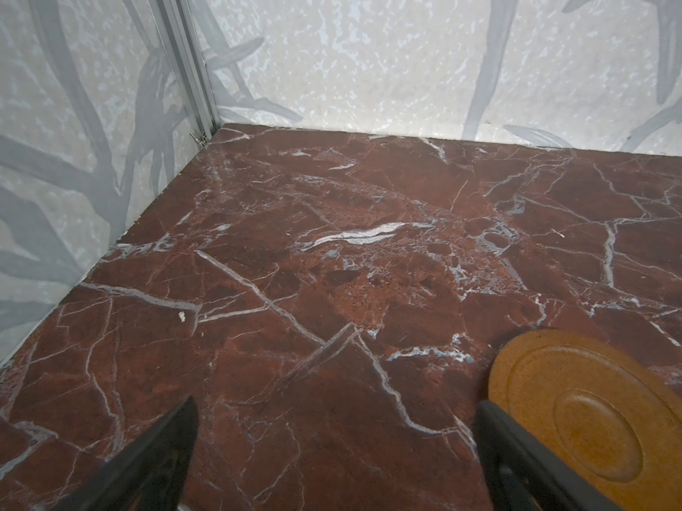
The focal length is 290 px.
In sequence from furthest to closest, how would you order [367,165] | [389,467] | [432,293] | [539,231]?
1. [367,165]
2. [539,231]
3. [432,293]
4. [389,467]

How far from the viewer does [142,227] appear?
0.27 meters

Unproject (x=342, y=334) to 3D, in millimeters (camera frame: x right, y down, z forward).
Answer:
(1, 51, 200)

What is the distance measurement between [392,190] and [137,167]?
309 mm

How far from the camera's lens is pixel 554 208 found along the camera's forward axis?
28.9 centimetres

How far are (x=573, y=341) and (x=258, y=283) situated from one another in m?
0.22

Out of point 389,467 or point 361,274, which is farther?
point 361,274

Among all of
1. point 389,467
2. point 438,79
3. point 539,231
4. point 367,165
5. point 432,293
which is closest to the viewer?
point 389,467

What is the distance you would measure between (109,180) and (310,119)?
0.876ft

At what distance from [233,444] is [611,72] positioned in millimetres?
517

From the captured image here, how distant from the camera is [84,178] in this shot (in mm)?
285

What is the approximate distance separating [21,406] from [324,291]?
7.71 inches

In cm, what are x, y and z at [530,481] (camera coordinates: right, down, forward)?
(4.5, 5.1, 7.0)

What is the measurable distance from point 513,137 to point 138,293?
1.565ft

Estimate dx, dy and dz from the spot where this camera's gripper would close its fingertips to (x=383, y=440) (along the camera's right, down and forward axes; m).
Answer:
(0.026, 0.045, 0.065)

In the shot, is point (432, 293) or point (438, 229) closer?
point (432, 293)

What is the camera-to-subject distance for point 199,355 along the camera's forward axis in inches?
7.45

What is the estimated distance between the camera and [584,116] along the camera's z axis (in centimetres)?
37.9

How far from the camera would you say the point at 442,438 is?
159 mm

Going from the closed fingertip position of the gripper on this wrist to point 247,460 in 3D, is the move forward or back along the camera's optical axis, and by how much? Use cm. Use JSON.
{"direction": "forward", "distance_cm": 5.8}

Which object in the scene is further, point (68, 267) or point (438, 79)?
point (438, 79)

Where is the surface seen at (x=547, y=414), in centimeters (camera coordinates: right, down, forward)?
(11.4, 8.2, 16.1)

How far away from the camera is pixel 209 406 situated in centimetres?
17.0

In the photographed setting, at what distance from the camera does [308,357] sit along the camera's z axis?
189 mm

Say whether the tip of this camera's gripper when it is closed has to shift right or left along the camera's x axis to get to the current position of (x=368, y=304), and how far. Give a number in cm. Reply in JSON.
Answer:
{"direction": "right", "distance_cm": 2.3}

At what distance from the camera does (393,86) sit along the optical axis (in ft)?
1.27

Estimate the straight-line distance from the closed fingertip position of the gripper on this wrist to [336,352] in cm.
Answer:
9.7
